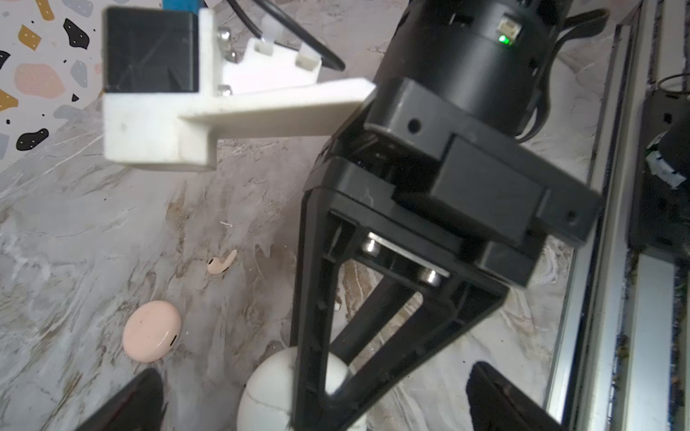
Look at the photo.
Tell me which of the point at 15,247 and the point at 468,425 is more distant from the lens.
the point at 15,247
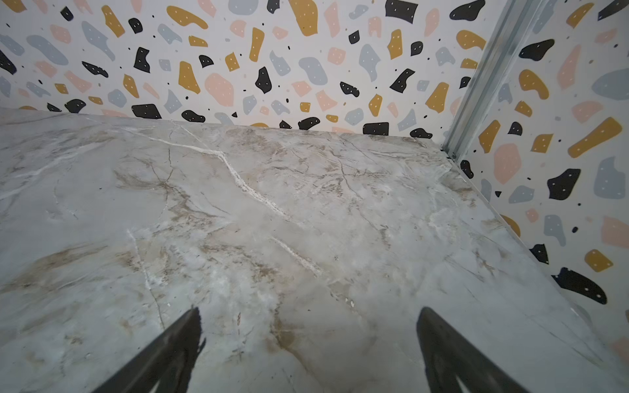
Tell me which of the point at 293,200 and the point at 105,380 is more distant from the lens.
the point at 293,200
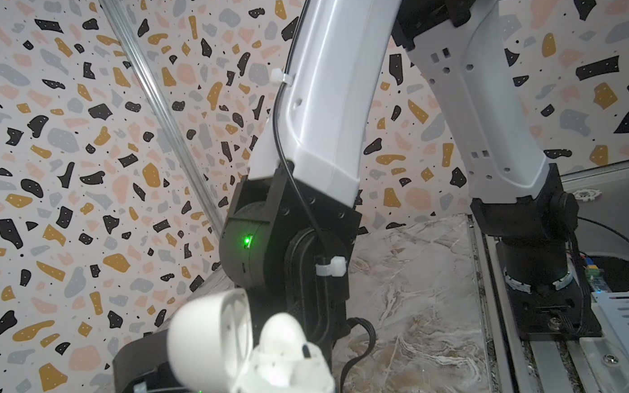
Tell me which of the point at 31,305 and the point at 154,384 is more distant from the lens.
the point at 31,305
